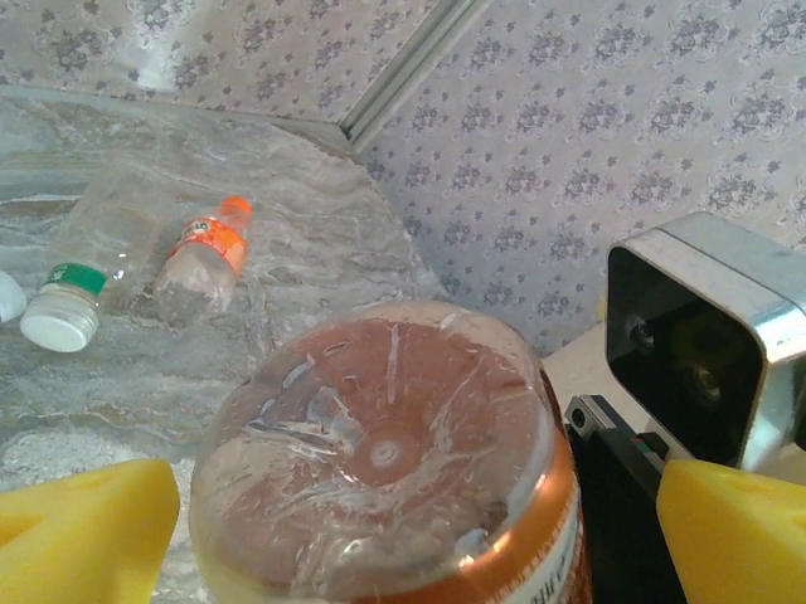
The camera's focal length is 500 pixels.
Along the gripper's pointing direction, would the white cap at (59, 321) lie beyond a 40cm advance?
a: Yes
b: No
b

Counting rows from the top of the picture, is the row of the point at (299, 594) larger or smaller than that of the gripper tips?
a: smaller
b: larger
b

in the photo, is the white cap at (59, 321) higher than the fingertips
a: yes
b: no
a

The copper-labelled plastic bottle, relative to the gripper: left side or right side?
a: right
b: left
b

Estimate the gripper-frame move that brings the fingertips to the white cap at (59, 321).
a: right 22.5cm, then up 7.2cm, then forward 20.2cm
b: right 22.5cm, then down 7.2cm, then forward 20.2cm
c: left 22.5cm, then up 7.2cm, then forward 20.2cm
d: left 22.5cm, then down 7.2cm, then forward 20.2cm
d

